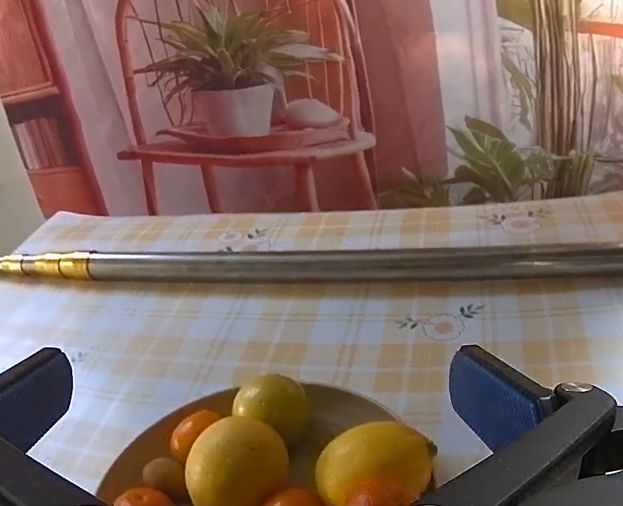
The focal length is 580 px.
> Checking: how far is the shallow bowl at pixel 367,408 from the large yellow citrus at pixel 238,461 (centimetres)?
9.5 centimeters
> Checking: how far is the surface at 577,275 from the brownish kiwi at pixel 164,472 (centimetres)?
34.7 centimeters
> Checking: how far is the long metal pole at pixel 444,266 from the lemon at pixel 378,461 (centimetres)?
22.9 centimeters
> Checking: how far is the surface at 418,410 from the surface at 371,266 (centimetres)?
15.2 centimeters
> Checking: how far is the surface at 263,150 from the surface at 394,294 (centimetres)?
52.6 centimeters
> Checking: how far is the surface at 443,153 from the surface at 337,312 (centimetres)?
47.6 centimeters
